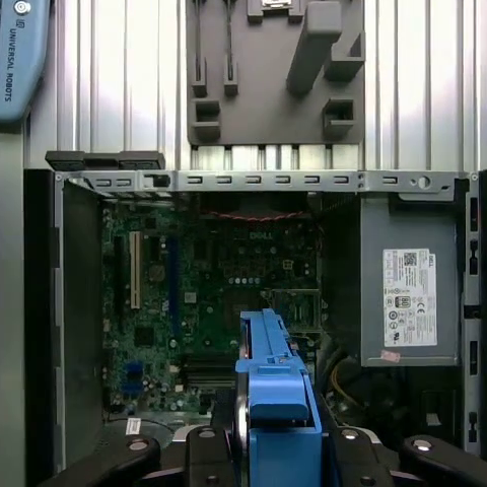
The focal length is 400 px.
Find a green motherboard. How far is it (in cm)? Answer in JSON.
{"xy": [207, 273], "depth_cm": 45.5}
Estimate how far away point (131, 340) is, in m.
0.454
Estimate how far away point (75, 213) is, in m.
0.354
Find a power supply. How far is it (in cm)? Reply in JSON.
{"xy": [411, 294], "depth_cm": 31.9}
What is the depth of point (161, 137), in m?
0.474
